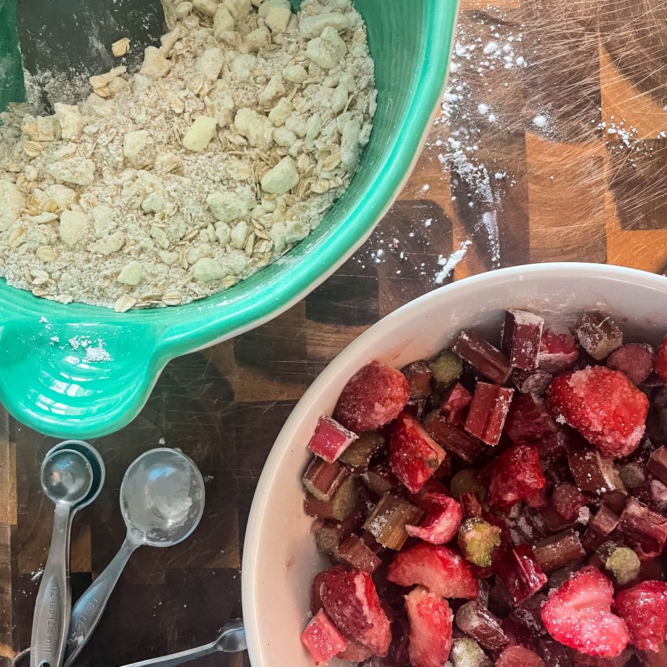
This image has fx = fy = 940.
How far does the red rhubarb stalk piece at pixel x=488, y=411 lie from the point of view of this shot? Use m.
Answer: 0.362 m
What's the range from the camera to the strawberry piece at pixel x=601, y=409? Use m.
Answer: 0.354 m
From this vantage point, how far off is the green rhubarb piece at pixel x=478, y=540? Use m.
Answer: 0.356 m
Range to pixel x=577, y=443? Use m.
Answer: 0.375 m
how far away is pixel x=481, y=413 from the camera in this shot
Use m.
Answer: 0.362 m
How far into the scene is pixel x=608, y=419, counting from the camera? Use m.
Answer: 0.354 m
